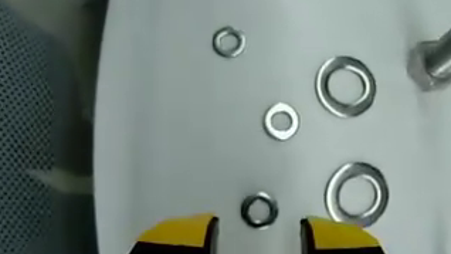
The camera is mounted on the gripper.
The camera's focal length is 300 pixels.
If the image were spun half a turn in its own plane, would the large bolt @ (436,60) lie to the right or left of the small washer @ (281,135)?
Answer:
left
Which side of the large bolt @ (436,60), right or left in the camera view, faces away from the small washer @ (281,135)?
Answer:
right
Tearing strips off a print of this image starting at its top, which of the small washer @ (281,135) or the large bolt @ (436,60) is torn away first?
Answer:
the large bolt
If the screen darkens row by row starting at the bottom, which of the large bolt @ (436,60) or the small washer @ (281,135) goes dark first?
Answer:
the small washer
